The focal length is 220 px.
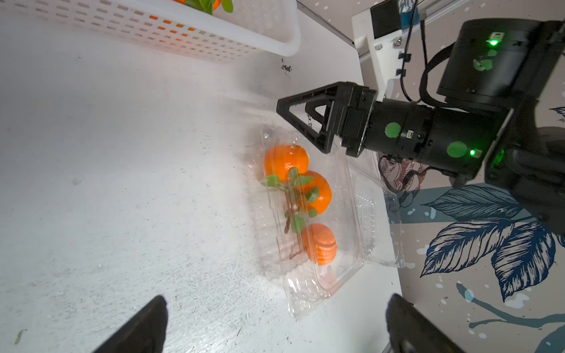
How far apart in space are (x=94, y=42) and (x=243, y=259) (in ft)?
0.87

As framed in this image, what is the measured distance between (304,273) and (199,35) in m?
0.33

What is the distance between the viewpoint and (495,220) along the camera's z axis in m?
0.51

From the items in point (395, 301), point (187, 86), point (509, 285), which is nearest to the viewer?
point (395, 301)

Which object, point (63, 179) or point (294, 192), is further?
point (294, 192)

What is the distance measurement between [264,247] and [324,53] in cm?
43.0

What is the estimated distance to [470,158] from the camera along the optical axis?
21.7 centimetres

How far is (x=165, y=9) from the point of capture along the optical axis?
0.502 feet

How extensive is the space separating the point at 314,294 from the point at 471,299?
0.46m

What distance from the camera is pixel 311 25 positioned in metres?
0.50

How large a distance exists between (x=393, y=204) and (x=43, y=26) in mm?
751

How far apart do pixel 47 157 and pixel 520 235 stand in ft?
2.52

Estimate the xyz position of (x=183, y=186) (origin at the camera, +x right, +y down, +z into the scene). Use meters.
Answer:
(-0.110, 0.010, 0.246)

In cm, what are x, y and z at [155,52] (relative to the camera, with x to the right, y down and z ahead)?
(-14.3, -13.1, 24.8)

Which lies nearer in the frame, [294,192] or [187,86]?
[187,86]

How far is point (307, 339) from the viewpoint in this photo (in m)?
0.34

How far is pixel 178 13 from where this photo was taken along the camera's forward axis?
0.16m

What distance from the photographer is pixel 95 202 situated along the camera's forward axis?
191 mm

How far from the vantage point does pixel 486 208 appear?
523 millimetres

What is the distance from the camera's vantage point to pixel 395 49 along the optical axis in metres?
0.24

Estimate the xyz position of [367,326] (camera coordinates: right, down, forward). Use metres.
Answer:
(0.176, 0.290, 0.468)

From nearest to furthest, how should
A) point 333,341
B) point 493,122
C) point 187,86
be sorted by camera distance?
point 493,122, point 187,86, point 333,341

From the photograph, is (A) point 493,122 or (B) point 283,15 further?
(B) point 283,15
